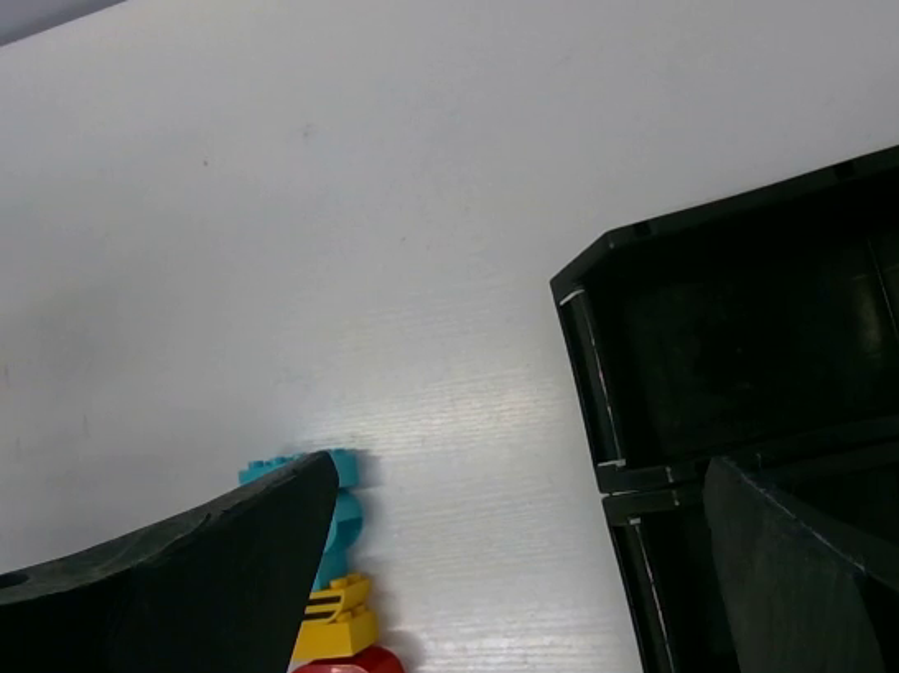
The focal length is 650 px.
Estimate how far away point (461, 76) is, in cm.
41.5
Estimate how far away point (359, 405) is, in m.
0.412
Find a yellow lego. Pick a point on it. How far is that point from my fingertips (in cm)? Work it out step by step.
Where the fingertips would meet: pixel (517, 472), depth ≈ 14.9 cm
Yellow lego: pixel (338, 629), depth ≈ 37.1 cm
Forward = object depth - fingertip depth = 37.1 - 14.9 = 22.2 cm
Right of the fingertips ≈ -11.1 cm
Down from the fingertips ≈ 11.8 cm
Straight-line distance = √(forward² + right² + down²) = √(22.2² + (-11.1)² + 11.8²) = 27.5 cm
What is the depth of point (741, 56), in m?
0.373
